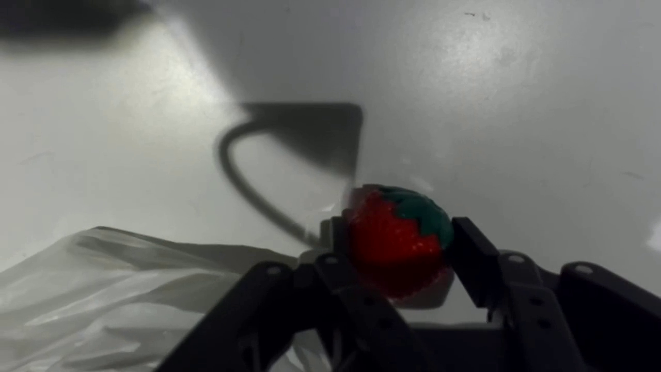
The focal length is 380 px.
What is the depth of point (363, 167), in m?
0.177
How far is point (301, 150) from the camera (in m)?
0.174
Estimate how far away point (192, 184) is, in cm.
17.7
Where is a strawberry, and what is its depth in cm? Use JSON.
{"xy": [392, 234], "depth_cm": 14.6}
